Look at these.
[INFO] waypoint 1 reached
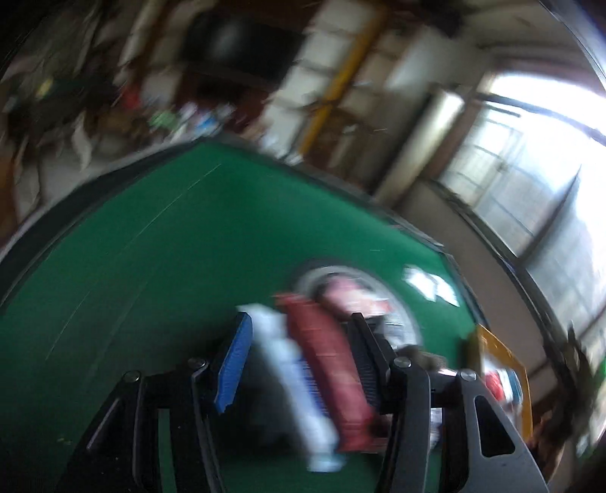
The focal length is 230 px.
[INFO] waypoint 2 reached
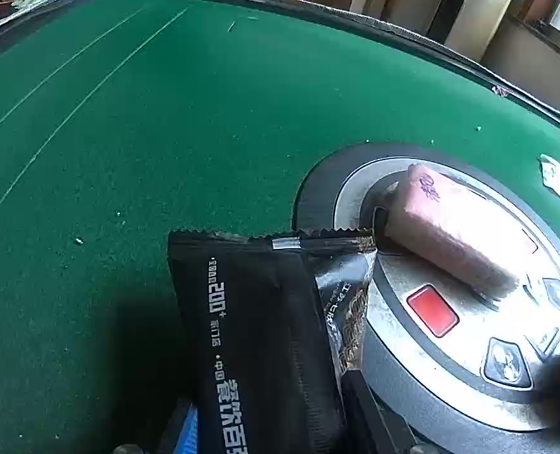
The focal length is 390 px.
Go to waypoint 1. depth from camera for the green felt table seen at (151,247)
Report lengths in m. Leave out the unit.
0.217
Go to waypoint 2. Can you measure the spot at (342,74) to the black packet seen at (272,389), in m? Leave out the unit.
0.300
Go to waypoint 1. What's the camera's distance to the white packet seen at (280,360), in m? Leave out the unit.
0.142
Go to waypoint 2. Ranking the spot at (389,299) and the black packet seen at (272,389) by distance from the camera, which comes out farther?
spot at (389,299)
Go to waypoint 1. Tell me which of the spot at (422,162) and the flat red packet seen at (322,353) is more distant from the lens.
spot at (422,162)
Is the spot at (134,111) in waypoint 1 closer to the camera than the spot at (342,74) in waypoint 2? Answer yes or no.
No
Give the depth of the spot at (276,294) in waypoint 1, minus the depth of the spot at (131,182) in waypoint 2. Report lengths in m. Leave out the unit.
0.085
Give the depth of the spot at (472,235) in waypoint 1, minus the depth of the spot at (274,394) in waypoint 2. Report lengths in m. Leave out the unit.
1.164
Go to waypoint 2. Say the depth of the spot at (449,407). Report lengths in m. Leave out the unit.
0.129
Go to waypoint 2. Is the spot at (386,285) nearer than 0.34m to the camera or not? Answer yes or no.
Yes
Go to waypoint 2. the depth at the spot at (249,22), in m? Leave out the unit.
0.383
